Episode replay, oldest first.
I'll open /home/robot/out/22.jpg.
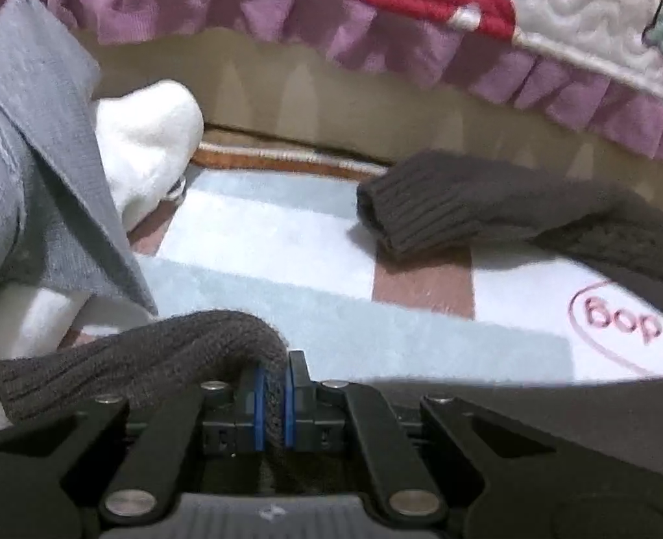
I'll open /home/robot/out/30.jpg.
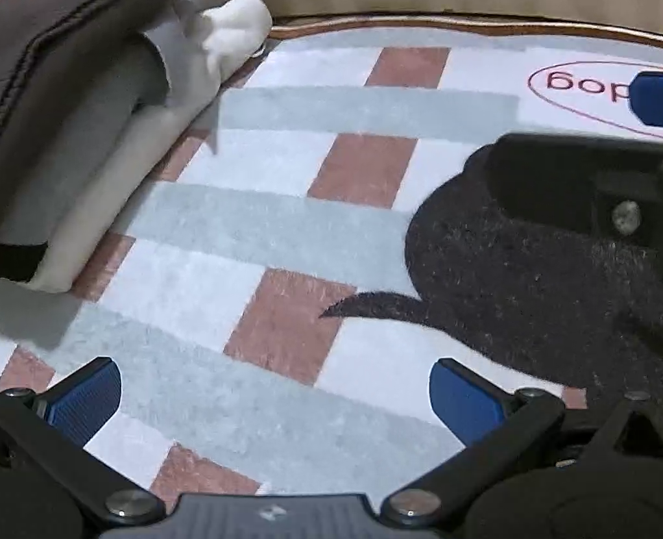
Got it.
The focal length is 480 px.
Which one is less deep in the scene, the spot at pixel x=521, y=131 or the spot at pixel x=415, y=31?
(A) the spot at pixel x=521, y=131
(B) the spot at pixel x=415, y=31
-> A
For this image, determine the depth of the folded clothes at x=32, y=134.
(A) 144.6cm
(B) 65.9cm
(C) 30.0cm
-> C
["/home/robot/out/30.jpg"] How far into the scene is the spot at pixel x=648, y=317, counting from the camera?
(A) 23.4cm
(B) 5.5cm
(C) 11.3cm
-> A
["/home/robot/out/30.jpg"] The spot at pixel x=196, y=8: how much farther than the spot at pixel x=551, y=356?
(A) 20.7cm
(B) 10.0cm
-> A
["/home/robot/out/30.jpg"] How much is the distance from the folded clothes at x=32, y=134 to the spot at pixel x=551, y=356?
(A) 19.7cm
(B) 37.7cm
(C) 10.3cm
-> B
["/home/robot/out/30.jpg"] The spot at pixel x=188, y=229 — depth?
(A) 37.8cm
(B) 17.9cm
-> A
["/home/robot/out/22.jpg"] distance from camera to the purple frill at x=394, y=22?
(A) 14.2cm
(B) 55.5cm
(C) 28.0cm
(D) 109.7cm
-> C
